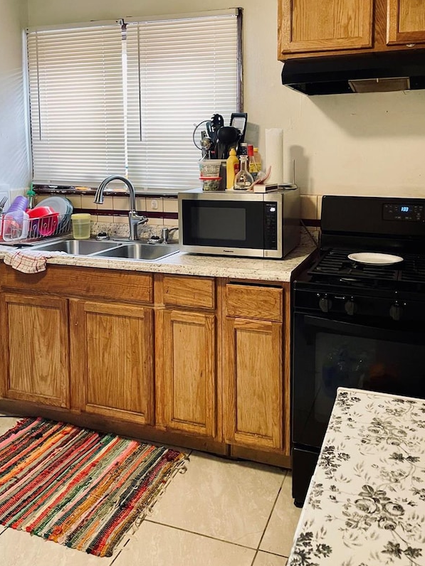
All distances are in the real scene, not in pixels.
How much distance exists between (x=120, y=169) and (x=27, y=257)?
2.75ft

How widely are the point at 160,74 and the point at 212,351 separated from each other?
1.55 metres

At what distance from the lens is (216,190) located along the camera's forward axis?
8.90 feet

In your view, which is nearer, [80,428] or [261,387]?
[261,387]

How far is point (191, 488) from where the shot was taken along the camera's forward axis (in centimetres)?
239

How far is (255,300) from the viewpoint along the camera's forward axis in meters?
2.33

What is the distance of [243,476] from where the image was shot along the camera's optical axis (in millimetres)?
2480

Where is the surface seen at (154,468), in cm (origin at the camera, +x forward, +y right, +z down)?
(253, -25, 81)

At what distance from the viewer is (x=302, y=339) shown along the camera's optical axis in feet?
7.25

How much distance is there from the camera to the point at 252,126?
9.59 feet

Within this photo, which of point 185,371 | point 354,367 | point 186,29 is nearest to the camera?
point 354,367

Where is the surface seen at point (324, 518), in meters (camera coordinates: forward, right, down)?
(0.87, 0.17, 0.35)

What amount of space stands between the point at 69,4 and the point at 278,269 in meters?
2.06

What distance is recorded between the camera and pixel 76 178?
3387 millimetres

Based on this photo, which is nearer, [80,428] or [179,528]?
[179,528]

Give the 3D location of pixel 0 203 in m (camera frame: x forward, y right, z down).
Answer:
(3.26, -1.20, -0.45)

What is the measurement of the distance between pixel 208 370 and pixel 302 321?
51 centimetres

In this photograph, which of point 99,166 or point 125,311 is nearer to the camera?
point 125,311

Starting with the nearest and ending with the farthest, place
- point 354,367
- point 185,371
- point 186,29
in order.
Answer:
point 354,367, point 185,371, point 186,29

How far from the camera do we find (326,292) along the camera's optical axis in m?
2.13

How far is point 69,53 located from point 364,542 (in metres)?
3.12

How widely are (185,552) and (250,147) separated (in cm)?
170

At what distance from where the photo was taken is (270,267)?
7.76 feet
